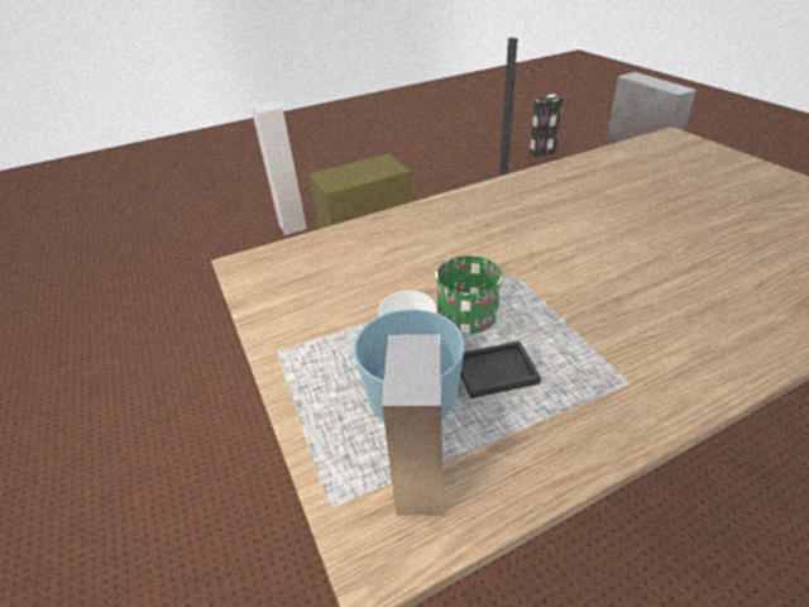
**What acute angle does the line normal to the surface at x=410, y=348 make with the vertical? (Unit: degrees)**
0

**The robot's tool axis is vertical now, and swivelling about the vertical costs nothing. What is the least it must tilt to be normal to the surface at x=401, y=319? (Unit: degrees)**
85

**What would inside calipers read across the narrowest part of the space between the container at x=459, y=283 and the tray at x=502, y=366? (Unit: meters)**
0.06

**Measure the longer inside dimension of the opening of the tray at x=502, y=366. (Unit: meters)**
0.11

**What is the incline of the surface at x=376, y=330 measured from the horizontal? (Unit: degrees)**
85

